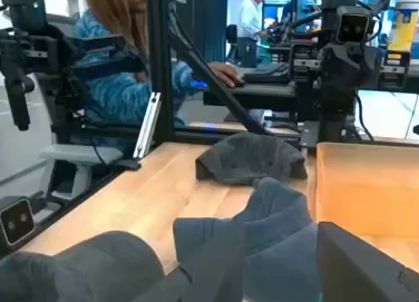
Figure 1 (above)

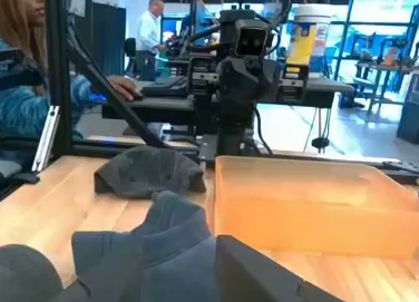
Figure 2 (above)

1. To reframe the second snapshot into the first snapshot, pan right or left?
Left.
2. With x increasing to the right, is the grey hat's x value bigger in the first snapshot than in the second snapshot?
Yes.
